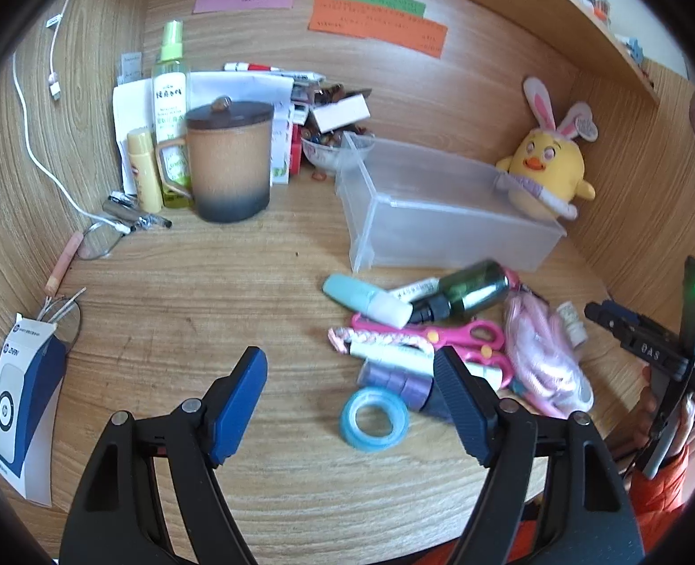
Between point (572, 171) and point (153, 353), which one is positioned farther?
point (572, 171)

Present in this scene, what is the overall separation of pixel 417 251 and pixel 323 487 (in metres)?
0.205

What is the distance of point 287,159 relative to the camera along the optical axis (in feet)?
1.035

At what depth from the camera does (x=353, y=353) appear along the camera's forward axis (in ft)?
0.581

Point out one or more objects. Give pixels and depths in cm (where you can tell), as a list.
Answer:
- spray bottle (171, 94): 17.4 cm
- bagged pink rope (543, 357)
- teal highlighter (365, 299): 20.2 cm
- blue tape ring (374, 419)
- clear plastic bin (440, 214)
- lidded brown mug (231, 165): 21.7 cm

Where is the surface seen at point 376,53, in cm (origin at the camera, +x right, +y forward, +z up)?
(4.2, 30.3, 34.4)

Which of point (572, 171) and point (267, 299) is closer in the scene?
point (267, 299)

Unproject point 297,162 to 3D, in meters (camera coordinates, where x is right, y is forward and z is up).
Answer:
(-0.064, 0.322, 0.152)

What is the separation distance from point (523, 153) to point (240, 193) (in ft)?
1.548

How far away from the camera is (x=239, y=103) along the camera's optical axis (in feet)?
0.725

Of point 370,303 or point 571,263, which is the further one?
point 571,263

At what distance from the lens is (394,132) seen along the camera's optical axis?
0.407 m

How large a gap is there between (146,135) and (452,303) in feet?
1.085

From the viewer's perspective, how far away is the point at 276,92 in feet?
0.752

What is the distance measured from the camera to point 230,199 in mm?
241

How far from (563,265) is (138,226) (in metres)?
0.589

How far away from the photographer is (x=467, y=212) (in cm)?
21.3

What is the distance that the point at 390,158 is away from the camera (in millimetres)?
326
